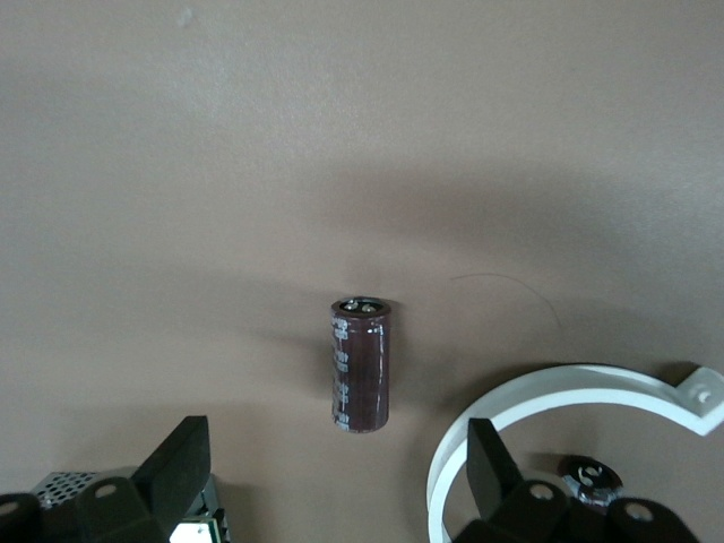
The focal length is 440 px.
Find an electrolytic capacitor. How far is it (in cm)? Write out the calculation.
Location: (361, 364)
Edge pixels: (360, 296), (360, 432)
Size in pixels = 432 − 296 = 136 px
Actual size ≈ 6.7 cm
Distance from the camera = focal length × actual size ÷ size in pixels = 440 × 6.7 ÷ 136 = 21.7 cm
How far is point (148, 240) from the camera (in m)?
0.229
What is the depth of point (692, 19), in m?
0.184
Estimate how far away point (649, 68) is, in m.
0.190
